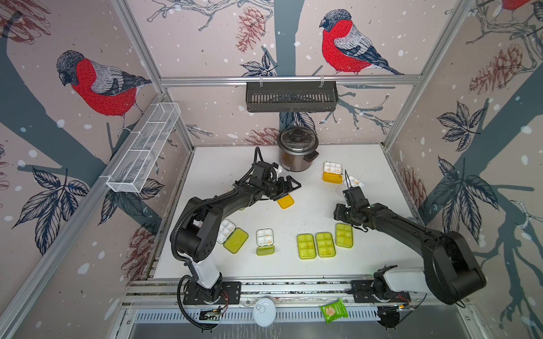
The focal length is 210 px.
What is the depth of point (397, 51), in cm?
87.6
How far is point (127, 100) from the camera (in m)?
0.79
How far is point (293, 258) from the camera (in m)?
0.84
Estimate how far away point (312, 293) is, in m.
0.76
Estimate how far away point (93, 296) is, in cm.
74.7
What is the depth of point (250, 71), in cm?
95.2
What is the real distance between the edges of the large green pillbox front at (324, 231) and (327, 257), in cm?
9.9
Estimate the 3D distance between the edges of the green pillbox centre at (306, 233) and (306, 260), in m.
0.10
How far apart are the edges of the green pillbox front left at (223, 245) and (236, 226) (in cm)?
9.1
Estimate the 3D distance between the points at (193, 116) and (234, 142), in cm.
27.5
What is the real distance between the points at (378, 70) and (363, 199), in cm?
61.2
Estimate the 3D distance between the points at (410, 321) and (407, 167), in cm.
66.8
